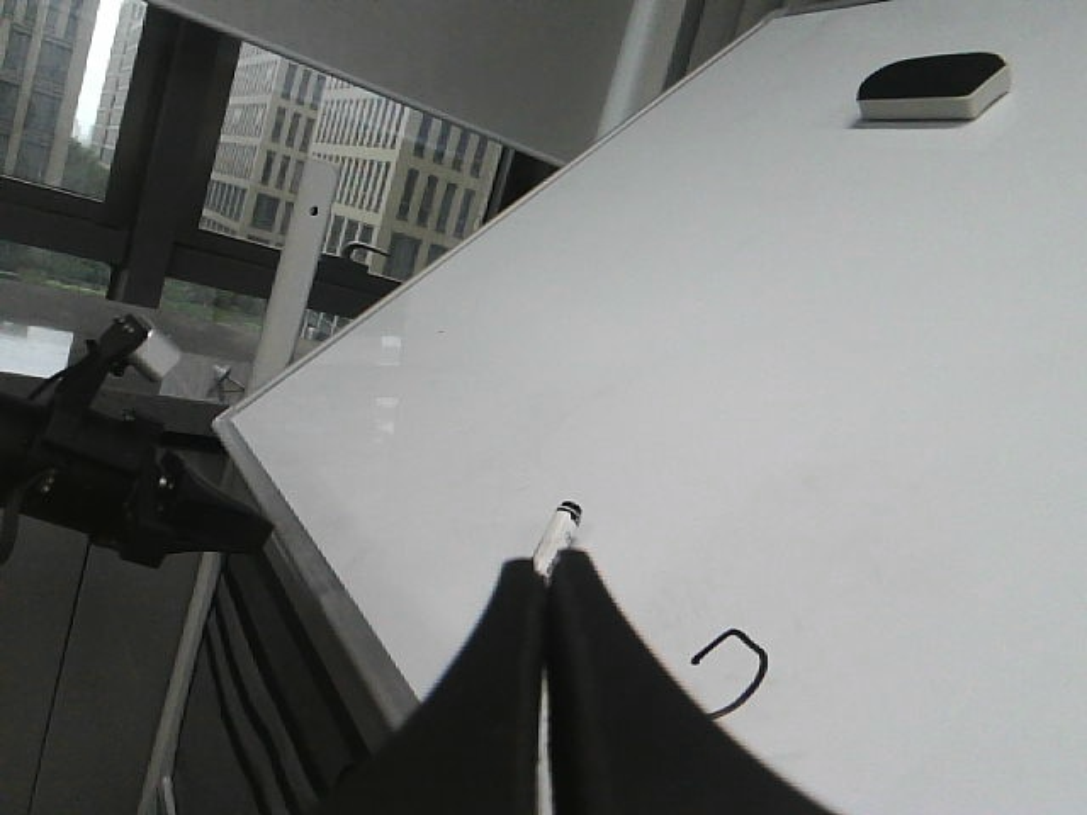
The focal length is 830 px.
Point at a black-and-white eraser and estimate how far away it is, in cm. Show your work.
Pixel: (933, 87)
Endpoints: (860, 87), (1008, 87)
Span in pixels = 1008 − 860 = 148 px
Physical span ≈ 11.7 cm
Distance from the camera = focal length × physical span / span in pixels = 830 × 11.7 / 148 = 65.6 cm
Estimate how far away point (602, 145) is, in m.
1.024
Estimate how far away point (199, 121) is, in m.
1.729
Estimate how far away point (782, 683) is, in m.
0.357
